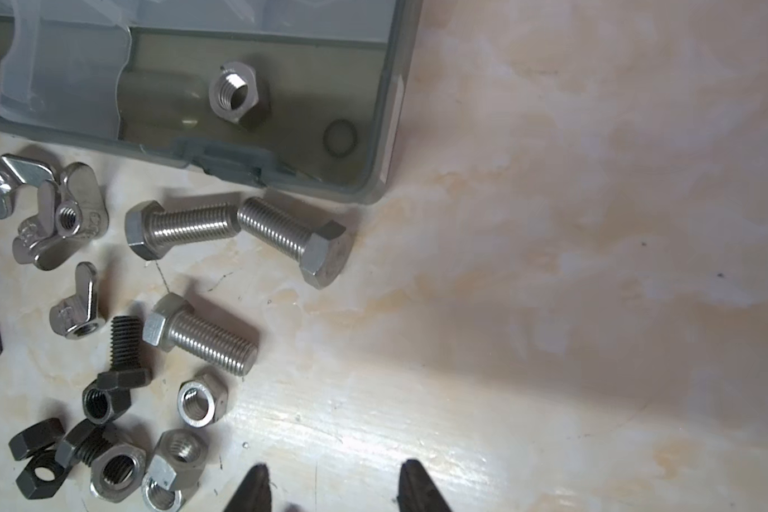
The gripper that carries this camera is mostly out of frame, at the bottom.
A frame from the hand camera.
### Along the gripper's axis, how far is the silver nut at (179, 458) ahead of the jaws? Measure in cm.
approx. 7 cm

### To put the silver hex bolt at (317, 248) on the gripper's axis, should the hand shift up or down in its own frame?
up

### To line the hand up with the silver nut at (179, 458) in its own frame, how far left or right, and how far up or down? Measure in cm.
8 cm to the left, 7 cm down

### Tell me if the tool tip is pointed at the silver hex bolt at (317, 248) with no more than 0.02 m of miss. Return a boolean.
false

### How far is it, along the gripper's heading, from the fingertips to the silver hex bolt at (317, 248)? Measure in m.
approx. 0.08 m

